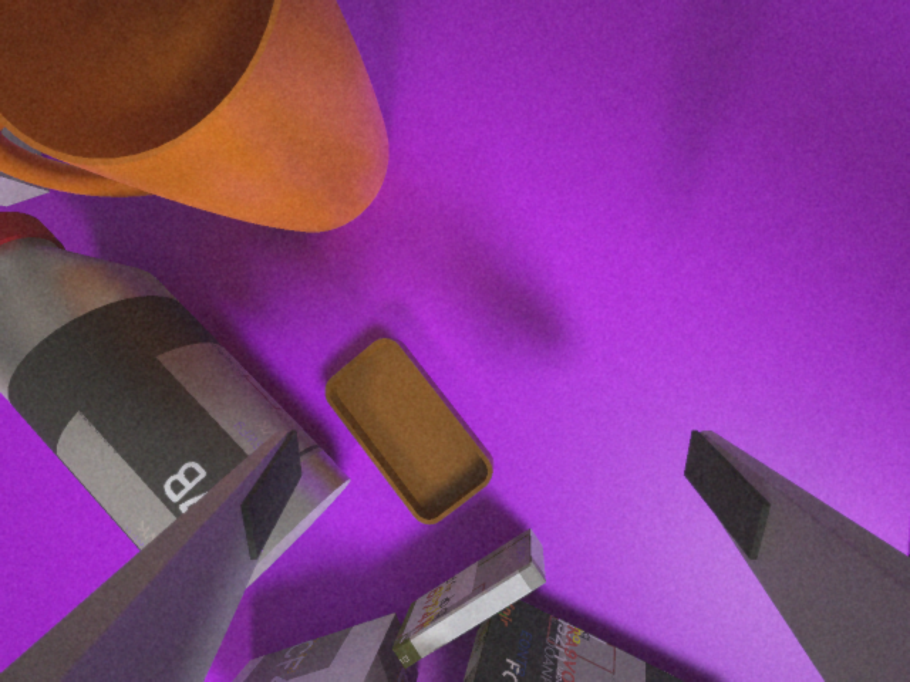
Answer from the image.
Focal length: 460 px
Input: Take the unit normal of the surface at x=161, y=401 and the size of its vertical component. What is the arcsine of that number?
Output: 50°
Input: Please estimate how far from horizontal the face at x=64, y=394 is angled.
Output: 5°
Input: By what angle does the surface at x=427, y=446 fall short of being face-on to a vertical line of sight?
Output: 0°
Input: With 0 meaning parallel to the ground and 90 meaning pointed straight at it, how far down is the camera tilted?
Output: 81°
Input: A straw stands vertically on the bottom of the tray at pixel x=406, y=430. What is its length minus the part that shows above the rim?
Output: 0.3 in
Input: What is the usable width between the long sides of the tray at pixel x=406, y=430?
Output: 1.4 in
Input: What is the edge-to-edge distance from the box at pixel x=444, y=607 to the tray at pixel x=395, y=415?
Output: 0.9 in
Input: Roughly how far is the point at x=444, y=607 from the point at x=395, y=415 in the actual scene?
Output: 2.9 in
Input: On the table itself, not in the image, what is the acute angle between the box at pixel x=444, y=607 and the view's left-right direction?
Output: 35°
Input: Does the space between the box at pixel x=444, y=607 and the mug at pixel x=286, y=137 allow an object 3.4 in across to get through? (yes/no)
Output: yes
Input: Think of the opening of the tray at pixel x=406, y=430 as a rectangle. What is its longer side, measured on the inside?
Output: 2.7 in
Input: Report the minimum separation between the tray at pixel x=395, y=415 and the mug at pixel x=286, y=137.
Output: 2.0 in
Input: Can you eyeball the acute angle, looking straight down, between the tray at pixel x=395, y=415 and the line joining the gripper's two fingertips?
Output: 51°
